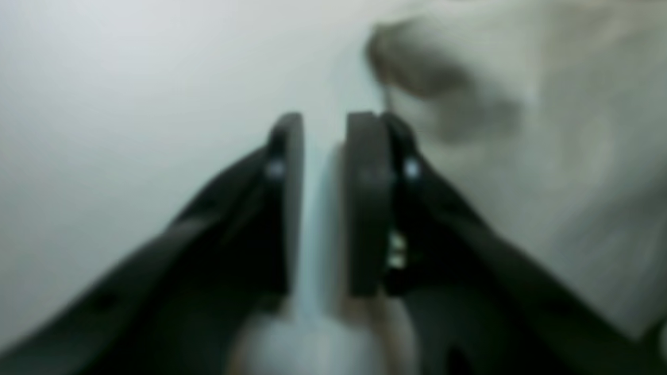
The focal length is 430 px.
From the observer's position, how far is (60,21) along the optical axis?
99mm

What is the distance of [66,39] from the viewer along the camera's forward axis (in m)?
0.099

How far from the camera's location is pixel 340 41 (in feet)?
0.394

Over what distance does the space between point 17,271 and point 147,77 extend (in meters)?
0.053

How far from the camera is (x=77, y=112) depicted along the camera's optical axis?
10.0cm

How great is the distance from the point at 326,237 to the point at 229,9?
6.6 centimetres

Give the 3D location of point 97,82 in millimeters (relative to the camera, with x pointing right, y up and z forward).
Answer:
(-56, 25, 101)

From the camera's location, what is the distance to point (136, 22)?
104mm

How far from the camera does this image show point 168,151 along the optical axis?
0.107m

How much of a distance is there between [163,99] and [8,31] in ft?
0.120

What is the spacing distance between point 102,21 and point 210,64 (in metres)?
0.027

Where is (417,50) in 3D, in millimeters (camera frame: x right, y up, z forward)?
(24, 40, 125)

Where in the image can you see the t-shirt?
(591, 116)

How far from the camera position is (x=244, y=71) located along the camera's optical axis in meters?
0.112

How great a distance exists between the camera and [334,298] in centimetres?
12.0
